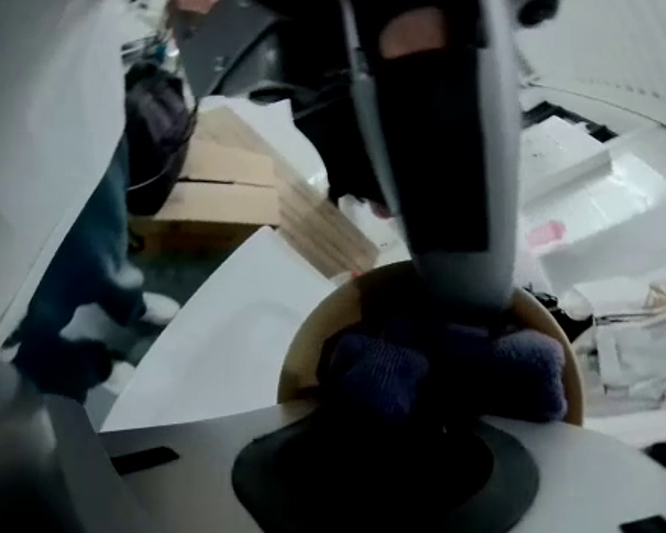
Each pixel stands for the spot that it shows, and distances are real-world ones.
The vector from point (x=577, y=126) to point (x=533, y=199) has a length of 63 cm.
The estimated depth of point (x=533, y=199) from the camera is 87 cm.
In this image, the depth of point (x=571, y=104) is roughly 174 cm.
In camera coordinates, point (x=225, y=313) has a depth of 32 cm.
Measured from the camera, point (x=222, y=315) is 32 cm away.
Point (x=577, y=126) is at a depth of 74 cm.
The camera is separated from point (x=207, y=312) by 31 cm.
